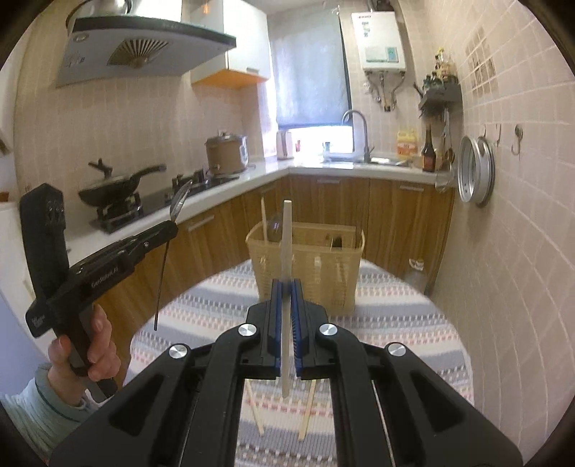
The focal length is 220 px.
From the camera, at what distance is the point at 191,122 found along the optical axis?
4.262 feet

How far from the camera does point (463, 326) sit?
1.901ft

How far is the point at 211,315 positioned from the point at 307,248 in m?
0.240

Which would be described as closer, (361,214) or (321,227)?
(321,227)

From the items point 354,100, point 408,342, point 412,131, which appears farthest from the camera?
point 354,100

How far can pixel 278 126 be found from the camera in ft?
6.128

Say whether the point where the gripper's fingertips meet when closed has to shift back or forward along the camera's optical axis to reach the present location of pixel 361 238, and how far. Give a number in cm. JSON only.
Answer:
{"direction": "forward", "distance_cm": 21.2}

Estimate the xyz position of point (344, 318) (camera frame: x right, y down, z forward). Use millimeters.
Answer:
(106, 155, 375)

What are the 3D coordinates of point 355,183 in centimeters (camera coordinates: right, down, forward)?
(40.2, -29.2, 122.8)

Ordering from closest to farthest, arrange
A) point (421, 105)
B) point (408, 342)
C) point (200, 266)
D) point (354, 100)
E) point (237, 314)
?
1. point (408, 342)
2. point (237, 314)
3. point (200, 266)
4. point (421, 105)
5. point (354, 100)

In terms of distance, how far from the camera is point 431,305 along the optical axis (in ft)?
1.188

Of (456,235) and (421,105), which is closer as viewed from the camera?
(456,235)

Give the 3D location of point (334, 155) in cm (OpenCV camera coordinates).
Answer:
(38.0, -63.1, 168.8)

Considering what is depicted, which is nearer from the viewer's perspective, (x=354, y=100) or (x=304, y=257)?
(x=304, y=257)

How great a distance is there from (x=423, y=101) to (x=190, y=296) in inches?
53.80

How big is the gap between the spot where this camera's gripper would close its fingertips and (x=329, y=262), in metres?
0.208

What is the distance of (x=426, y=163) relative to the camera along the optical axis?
1008 millimetres

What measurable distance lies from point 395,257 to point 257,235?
1.178 m

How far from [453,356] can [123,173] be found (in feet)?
4.880

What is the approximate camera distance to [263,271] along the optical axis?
1.250ft

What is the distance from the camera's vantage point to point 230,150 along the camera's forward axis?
4.137 ft

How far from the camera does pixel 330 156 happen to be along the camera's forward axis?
1.687m

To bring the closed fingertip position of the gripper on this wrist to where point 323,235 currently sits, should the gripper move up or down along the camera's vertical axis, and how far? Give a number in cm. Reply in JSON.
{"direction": "up", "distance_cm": 3.4}

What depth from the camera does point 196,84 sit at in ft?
4.026

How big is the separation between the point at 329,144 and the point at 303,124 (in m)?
0.289

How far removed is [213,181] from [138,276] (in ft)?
2.148

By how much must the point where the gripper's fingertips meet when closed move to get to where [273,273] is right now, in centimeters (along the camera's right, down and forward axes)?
(-2.4, 3.1, 24.5)
